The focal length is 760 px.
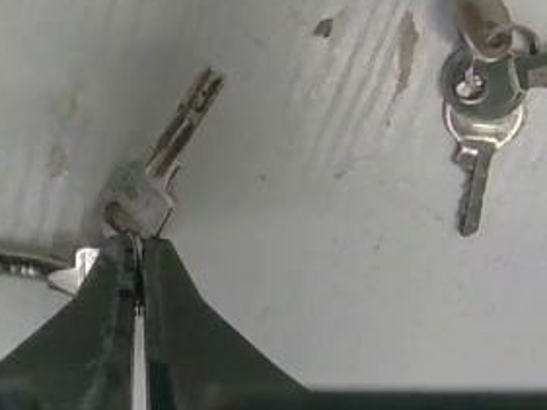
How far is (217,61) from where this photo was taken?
14.9 cm

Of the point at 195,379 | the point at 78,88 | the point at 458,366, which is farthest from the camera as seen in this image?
the point at 458,366

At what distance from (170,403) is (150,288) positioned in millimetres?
42

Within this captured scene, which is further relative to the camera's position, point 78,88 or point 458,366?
point 458,366

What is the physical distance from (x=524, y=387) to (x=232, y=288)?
67mm

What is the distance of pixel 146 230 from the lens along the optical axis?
0.156 m

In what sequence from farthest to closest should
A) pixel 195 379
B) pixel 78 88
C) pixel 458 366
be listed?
pixel 458 366 → pixel 78 88 → pixel 195 379

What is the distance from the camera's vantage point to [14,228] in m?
0.156

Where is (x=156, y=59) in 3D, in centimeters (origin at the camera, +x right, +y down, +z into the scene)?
(-2.3, -2.9, 14.7)

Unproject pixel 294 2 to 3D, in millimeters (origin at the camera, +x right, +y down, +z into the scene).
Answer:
(4, -39, 146)

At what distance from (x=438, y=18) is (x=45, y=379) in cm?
10.5

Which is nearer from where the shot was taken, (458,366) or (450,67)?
(450,67)

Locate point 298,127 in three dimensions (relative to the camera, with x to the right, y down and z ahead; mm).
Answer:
(5, -16, 154)

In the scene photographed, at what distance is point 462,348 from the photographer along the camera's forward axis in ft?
0.564

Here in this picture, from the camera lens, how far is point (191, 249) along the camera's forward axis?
0.160m

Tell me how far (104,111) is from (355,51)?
5.1cm

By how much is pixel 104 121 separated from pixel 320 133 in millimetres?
44

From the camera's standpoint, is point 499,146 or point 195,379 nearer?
point 195,379

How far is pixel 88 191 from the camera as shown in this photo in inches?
6.08

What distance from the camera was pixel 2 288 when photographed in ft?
0.524

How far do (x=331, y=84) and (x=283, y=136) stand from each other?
14mm

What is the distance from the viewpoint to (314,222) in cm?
16.0

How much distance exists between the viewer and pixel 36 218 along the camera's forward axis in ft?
0.510
